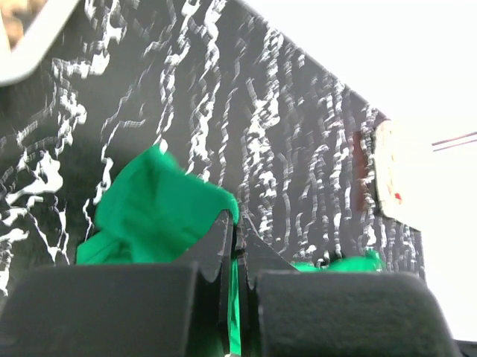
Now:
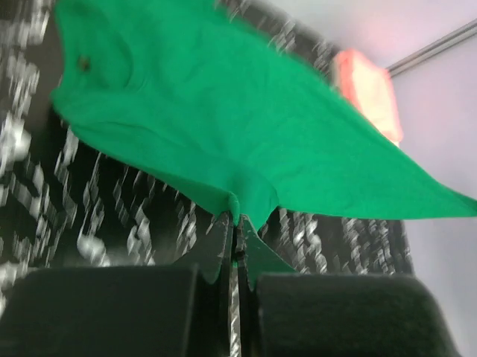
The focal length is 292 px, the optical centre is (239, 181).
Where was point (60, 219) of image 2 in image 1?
hidden
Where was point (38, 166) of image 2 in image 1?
[62, 210]
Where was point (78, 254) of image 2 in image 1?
hidden
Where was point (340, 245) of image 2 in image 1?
hidden
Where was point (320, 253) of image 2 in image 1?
hidden
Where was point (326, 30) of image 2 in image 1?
[373, 98]
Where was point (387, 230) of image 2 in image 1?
hidden
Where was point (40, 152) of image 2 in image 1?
[67, 195]
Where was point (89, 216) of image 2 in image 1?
hidden
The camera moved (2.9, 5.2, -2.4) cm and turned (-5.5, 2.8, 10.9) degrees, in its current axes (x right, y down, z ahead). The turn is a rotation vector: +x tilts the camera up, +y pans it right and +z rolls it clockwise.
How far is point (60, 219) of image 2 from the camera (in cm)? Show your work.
Same point in image 1: hidden, so can't triangulate
Estimated depth ≈ 30.8 cm
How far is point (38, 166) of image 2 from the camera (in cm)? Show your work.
Same point in image 1: (62, 210)
Lens distortion: small
With the camera's turn undone = (62, 210) rotated by (5.5, -2.8, -10.9) degrees = (50, 217)
Parallax in y = 217 - 166 = 51 px
Pixels from centre = 217 - 181 = 36 px
Depth = (focal length × move down - pixels from centre × move ahead) / parallax = (292 × 5.2 - 36 × (-2.4)) / 51 = (1518.4 - (-86.4)) / 51 = 1604.8 / 51 = 31.5 cm
